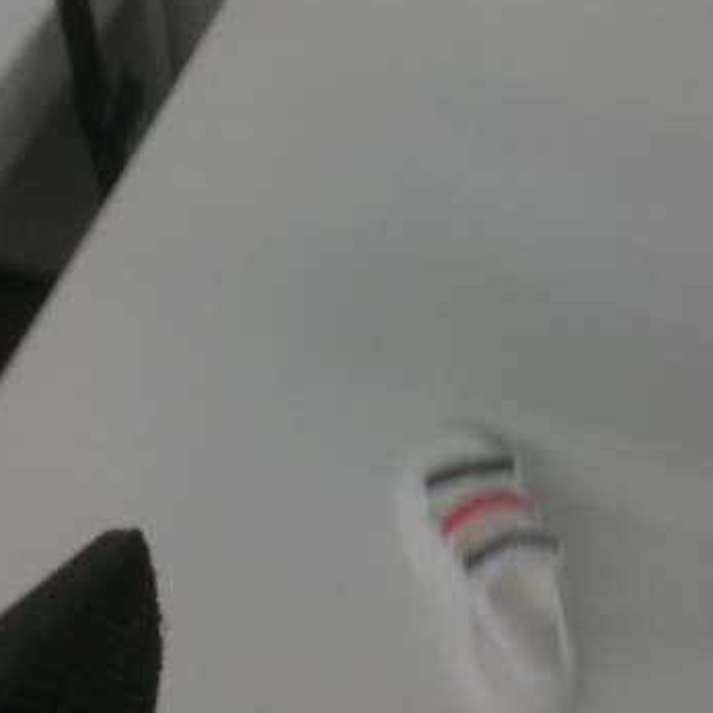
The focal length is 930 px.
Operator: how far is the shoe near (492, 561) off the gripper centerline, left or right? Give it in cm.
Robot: Should be 2.3 centimeters right.
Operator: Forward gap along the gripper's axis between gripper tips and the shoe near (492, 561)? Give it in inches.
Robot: Roughly 7.5 inches.
